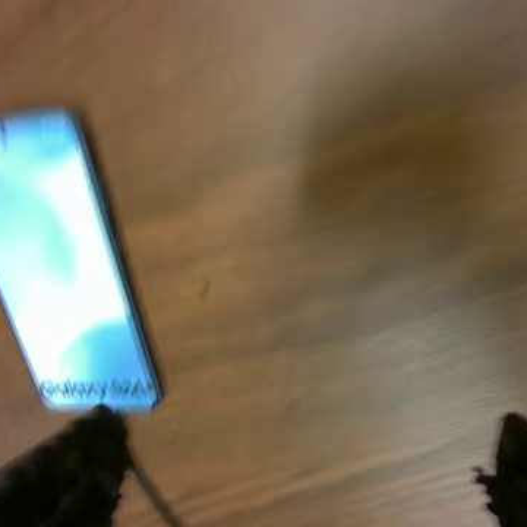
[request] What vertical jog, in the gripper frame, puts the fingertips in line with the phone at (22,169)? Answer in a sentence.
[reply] For the arm to point straight at the phone at (22,169), its up/down shift in the end effector's frame is 0.8 inches up.
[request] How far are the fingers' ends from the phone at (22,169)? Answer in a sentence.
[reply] From the end effector fingertips to the phone at (22,169) it is 7.7 inches.
